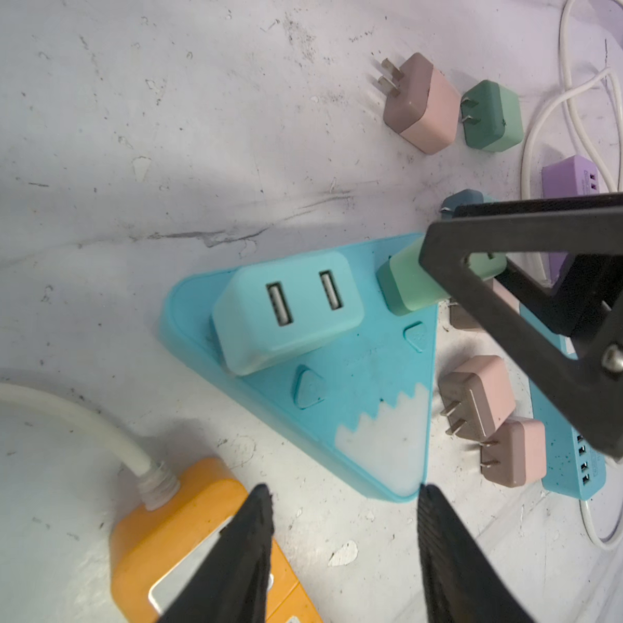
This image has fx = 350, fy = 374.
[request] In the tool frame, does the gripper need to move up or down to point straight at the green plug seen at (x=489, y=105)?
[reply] up
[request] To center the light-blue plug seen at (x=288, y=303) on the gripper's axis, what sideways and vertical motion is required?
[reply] left by 1.8 cm, up by 4.2 cm
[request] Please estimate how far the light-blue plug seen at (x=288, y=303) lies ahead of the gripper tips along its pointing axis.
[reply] approx. 3.1 cm
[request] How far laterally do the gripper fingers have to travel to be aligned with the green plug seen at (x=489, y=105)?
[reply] right by 10.8 cm
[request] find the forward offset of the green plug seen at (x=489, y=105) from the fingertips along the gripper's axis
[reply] approx. 24.2 cm
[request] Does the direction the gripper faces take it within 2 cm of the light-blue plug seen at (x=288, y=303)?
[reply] no
